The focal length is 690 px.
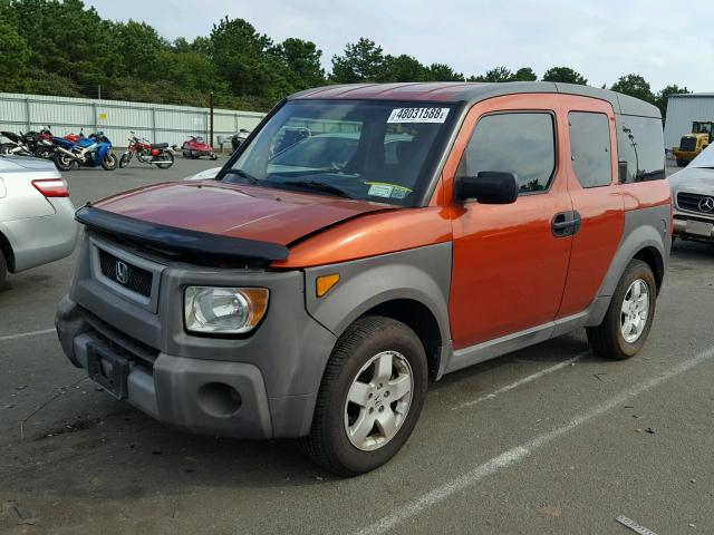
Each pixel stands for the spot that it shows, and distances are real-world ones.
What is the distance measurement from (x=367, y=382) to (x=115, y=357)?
119 cm

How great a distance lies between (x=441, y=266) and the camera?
3.53 metres

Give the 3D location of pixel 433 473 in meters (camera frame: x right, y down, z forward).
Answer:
(0.38, 1.03, 3.46)

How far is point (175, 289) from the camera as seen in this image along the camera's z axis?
2.91 m

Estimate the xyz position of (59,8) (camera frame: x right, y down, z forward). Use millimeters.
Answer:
(-27209, -23738, 63375)

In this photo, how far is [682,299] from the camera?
7590 mm

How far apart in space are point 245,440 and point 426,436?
3.27ft

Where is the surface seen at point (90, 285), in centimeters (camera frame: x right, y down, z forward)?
(-136, 9, 355)

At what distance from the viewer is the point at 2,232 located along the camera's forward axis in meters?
6.15

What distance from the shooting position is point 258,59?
78125mm

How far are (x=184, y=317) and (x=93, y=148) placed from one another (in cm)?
2010

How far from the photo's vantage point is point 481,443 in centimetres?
381

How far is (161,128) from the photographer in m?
43.7

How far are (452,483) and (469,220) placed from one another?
134 cm

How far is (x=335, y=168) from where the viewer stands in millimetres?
3949

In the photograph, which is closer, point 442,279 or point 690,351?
point 442,279

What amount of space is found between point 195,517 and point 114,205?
1667 millimetres

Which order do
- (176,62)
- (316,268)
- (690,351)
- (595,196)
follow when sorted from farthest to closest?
(176,62) > (690,351) > (595,196) > (316,268)

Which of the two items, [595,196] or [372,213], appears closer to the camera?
[372,213]

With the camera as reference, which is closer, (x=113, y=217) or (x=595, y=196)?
(x=113, y=217)

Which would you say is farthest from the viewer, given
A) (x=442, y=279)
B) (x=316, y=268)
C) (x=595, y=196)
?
(x=595, y=196)

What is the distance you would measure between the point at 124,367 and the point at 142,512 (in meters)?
0.64

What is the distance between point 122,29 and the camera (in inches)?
3086
